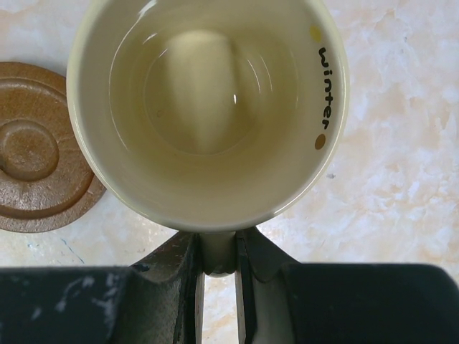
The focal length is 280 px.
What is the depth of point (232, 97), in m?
0.140
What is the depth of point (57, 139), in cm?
18.0
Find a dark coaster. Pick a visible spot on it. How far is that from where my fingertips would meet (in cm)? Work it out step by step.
Where the fingertips would meet: at (222, 212), depth ≈ 14.9 cm
Dark coaster: at (50, 186), depth ≈ 18.4 cm
Ahead = object depth − fingertip depth = 18.4 − 14.9 = 3.5 cm
Right of the fingertips ≈ -11.5 cm
Down from the fingertips ≈ -1.2 cm
Straight-line distance = √(ahead² + right² + down²) = √(3.5² + (-11.5)² + (-1.2)²) = 12.1 cm
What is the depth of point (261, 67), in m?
0.133
